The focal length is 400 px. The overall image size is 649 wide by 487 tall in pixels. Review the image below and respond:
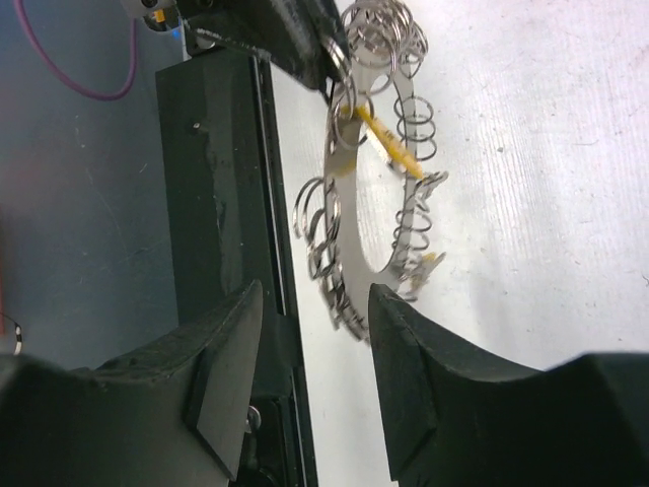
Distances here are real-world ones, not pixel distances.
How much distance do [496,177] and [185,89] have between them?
374 mm

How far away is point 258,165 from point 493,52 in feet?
0.867

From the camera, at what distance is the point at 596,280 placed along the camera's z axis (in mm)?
337

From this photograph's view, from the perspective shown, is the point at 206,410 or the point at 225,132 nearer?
the point at 206,410

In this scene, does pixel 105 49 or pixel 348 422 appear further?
pixel 105 49

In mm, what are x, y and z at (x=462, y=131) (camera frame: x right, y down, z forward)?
(134, -106, 380)

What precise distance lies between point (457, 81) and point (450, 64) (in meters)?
0.019

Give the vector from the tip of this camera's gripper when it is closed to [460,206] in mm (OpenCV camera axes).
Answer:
(134, -52, 228)

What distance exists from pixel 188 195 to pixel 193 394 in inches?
17.46

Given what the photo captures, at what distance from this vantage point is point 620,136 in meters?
0.336

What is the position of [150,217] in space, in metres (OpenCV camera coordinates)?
(-0.217, -0.031, 0.503)

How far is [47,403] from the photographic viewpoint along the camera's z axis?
3.8cm

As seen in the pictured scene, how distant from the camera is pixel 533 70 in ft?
1.183

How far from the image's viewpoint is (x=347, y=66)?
0.107 metres

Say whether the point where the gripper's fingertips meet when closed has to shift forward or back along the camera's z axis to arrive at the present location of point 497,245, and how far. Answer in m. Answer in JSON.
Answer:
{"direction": "forward", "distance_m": 0.216}

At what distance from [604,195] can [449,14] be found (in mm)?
223

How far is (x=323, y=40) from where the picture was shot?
103 mm

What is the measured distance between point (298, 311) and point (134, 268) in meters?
0.232

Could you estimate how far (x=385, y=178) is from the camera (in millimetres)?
403

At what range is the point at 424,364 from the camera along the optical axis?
7.6 cm

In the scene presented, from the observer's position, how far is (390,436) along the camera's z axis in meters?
0.105

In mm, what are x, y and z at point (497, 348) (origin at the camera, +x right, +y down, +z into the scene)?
(159, 97, 361)

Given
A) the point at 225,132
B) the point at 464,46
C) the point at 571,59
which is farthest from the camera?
the point at 225,132

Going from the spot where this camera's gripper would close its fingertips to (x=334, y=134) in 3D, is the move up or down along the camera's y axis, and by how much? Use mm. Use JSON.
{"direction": "up", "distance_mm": 50}

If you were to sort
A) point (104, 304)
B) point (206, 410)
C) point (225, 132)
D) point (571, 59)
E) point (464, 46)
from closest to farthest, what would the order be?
point (206, 410) → point (571, 59) → point (464, 46) → point (225, 132) → point (104, 304)

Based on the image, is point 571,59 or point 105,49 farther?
point 105,49

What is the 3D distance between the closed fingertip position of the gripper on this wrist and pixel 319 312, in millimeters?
278
